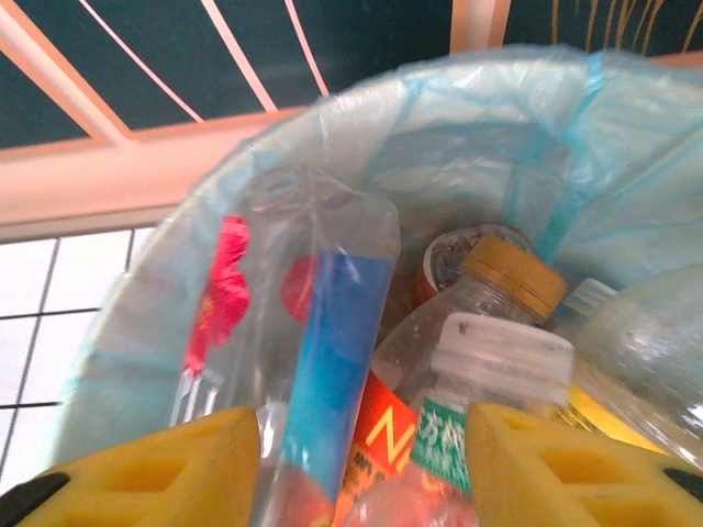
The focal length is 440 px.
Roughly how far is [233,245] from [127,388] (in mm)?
61

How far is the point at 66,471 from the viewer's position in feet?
0.213

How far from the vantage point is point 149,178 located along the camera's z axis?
1.617ft

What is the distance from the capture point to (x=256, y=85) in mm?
379

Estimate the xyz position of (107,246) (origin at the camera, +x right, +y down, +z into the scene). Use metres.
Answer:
(-0.291, -0.026, 0.513)

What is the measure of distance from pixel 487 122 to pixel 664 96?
0.189ft

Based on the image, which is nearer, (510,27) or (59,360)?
(510,27)

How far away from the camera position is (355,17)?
0.324 metres

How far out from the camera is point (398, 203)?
21.4 centimetres

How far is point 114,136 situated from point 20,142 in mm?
96

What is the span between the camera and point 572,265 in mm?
206

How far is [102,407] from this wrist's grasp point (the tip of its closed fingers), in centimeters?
9.2

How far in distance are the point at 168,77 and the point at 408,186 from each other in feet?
0.899

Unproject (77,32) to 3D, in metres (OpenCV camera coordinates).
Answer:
(-0.207, -0.179, 0.325)

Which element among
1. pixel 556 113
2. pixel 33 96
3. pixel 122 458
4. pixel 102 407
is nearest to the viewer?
pixel 122 458

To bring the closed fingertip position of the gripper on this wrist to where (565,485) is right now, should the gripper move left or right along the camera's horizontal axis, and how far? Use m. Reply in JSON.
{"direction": "right", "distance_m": 0.027}

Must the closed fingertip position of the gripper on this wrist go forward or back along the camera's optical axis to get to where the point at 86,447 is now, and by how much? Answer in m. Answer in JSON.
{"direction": "forward", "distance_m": 0.037}

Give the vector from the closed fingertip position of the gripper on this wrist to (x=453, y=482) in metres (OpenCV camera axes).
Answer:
(0.027, 0.026, 0.028)

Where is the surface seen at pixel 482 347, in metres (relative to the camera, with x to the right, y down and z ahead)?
(0.040, 0.024, 0.131)

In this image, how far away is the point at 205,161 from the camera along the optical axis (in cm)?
47.3

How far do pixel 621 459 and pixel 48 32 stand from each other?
427 millimetres

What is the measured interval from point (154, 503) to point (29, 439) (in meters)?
0.504

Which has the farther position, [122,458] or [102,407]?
[102,407]

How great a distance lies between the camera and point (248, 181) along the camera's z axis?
160 mm

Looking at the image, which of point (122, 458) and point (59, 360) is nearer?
point (122, 458)

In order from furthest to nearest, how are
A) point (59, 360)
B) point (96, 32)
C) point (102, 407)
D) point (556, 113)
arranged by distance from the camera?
point (59, 360) > point (96, 32) > point (556, 113) > point (102, 407)

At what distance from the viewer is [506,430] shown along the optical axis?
0.245 ft
